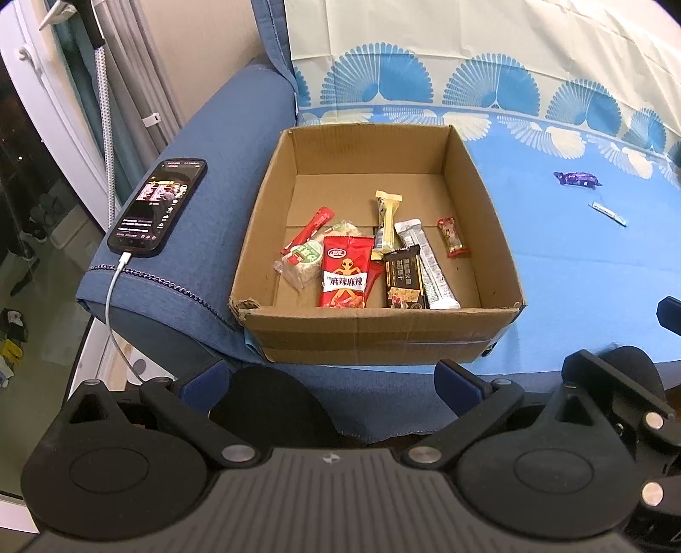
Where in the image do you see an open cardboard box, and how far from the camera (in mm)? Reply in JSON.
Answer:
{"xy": [375, 327], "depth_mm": 290}

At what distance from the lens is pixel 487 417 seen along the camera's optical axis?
0.238 ft

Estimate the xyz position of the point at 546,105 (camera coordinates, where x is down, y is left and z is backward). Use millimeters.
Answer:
(-475, -562, -595)

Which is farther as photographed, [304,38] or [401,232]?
[304,38]

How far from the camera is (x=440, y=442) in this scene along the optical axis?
63mm

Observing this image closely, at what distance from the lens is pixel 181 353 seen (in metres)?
0.346

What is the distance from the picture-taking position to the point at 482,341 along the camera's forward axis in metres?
0.310

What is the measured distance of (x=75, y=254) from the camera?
96.2cm

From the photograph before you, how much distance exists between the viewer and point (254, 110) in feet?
1.665

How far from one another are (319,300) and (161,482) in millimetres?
336

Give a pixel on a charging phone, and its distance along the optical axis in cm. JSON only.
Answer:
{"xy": [157, 209], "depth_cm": 32.2}

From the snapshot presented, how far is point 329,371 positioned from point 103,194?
1.038m

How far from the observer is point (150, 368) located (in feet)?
2.774

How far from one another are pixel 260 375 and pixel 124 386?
0.802m

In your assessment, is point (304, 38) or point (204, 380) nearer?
point (204, 380)

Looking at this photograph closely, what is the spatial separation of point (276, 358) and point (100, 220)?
0.988 meters

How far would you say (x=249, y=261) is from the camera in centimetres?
33.9

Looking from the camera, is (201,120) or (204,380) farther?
(201,120)

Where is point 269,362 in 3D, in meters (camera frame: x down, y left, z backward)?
(0.097, 0.080, -0.383)
